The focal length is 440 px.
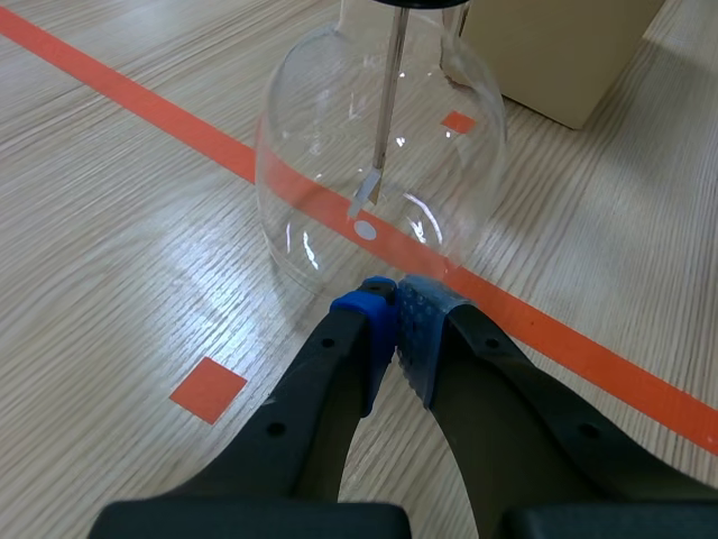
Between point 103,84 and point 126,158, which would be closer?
point 126,158

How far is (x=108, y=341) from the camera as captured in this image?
16.9cm

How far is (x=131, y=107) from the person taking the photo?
0.247 m

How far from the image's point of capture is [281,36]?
30.7 centimetres

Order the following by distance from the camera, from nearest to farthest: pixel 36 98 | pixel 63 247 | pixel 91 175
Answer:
pixel 63 247
pixel 91 175
pixel 36 98

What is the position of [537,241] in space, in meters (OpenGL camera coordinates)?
(0.090, 0.019, -0.226)

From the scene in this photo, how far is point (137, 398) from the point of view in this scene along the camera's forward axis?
15.8 cm

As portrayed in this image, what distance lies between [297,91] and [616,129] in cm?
24.9

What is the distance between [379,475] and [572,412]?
0.099 metres

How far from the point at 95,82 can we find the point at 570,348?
294 mm

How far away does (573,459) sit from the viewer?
0.061m

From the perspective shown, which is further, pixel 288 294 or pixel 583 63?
pixel 583 63

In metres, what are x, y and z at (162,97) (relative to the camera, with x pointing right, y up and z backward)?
(-0.117, 0.106, -0.255)

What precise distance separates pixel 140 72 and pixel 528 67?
0.785ft

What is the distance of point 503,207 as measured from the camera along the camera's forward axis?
23.7 centimetres

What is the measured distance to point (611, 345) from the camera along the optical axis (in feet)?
0.638

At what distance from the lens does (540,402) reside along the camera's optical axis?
0.073 metres

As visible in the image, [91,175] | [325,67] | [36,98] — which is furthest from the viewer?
[36,98]

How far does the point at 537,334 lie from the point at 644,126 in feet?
0.660

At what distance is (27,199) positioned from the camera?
20.2 cm

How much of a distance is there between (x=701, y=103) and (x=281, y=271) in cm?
33.7

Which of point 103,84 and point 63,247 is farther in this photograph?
point 103,84

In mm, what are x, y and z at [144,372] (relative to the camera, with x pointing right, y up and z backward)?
(-82, -35, -164)
